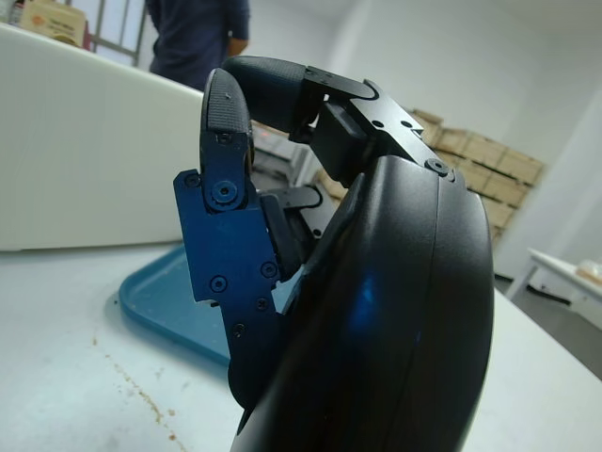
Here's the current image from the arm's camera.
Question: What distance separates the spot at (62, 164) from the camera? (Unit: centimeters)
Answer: 22.0 cm

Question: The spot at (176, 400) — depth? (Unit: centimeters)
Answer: 17.5 cm

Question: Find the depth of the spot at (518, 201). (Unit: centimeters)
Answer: 299.4 cm

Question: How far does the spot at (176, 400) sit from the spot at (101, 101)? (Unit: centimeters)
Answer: 22.0 cm

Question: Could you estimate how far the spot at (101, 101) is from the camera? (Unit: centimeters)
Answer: 21.5 cm

